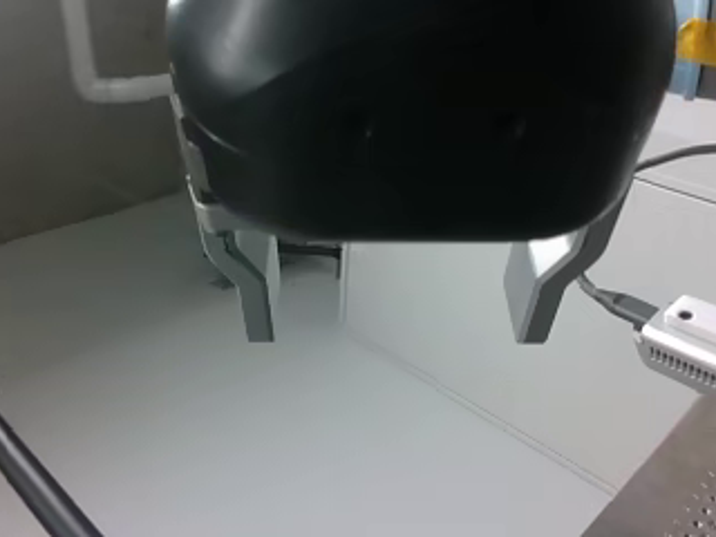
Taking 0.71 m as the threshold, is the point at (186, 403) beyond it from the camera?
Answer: Yes
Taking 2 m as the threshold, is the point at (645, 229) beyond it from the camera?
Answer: No
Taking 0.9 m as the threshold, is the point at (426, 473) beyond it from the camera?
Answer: Yes
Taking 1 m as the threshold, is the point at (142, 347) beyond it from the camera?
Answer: Yes
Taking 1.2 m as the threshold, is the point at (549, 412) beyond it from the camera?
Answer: Yes
